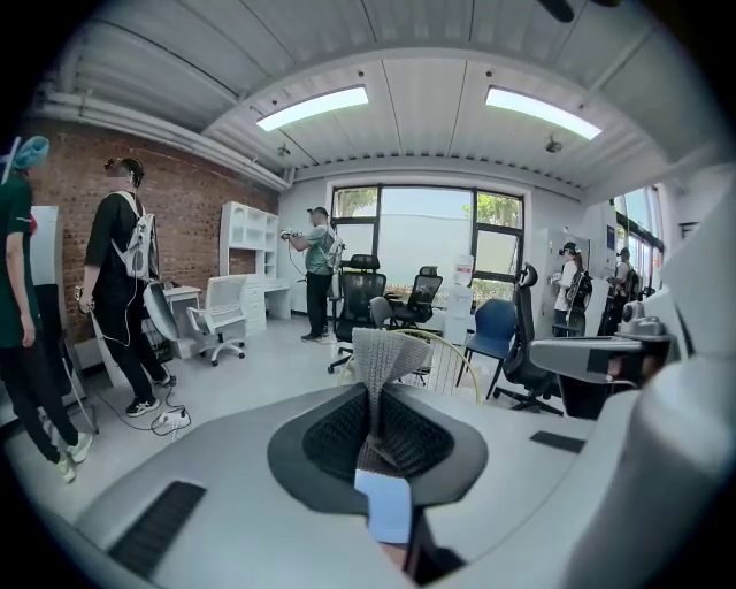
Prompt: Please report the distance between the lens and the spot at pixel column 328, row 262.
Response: It's about 201.2 cm away.

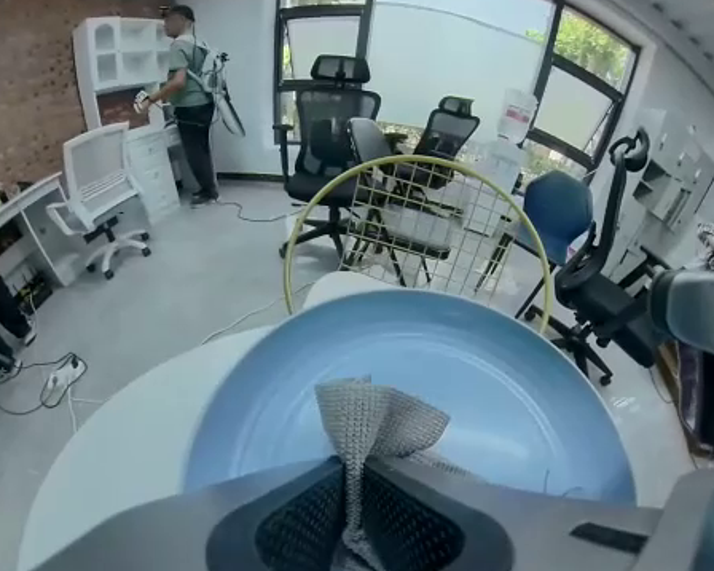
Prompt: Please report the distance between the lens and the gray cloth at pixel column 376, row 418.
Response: It's about 8.0 cm away.

